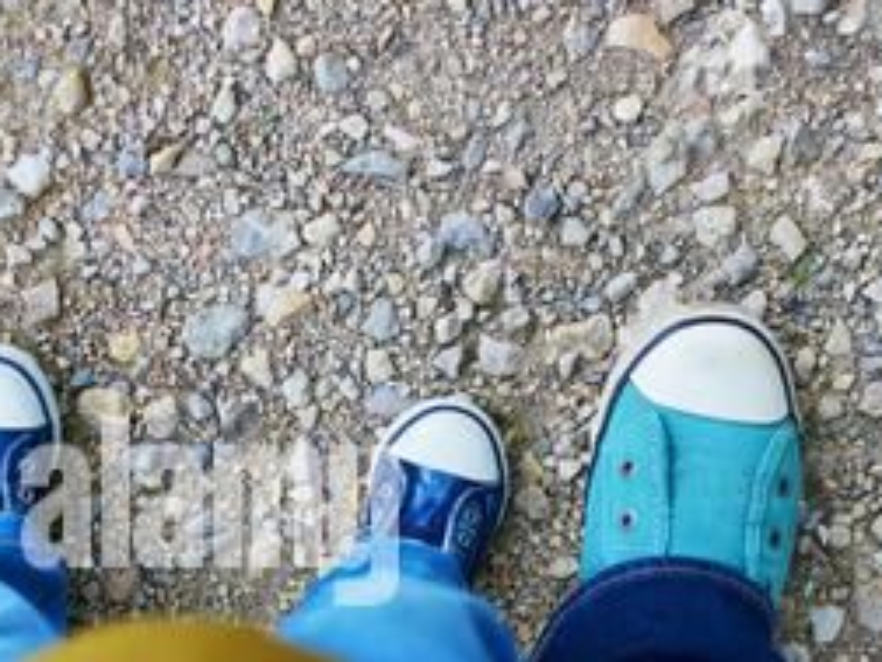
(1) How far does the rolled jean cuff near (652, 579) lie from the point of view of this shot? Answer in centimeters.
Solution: Approx. 100.5 centimeters.
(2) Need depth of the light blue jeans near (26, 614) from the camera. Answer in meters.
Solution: Approx. 0.914 meters.
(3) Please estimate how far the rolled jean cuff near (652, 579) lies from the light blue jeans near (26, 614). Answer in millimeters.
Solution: Approx. 284 millimeters.
